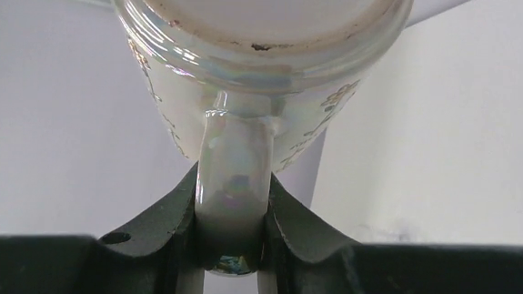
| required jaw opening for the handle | 19 millimeters |
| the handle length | 45 millimeters |
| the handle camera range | 96 millimeters |
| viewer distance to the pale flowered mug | 90 millimeters |
